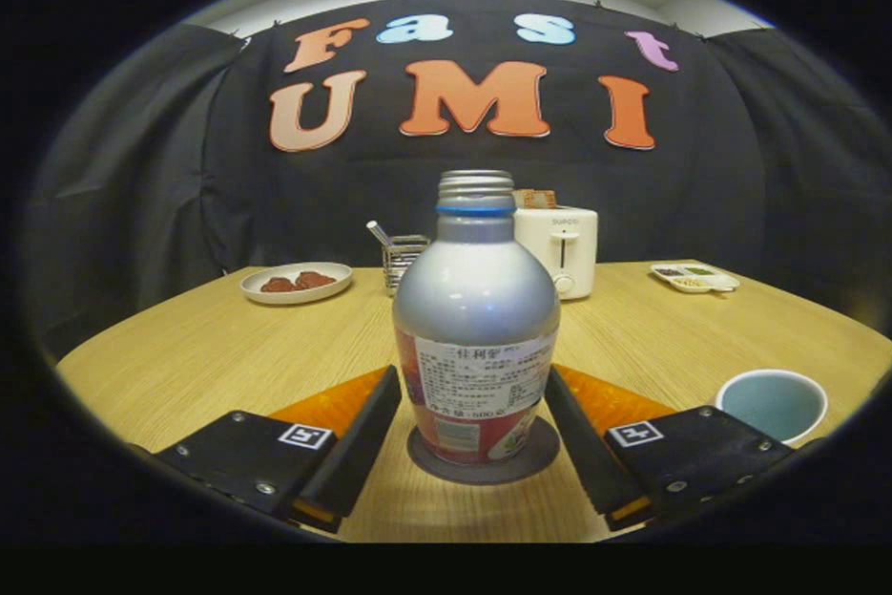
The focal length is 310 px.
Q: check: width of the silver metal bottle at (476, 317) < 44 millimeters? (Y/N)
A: N
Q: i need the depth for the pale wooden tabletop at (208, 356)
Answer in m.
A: 0.238 meters
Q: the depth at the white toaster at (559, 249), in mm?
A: 368 millimeters
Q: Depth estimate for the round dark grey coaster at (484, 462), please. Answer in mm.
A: 130 millimeters
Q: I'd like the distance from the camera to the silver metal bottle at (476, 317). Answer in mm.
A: 98 millimeters
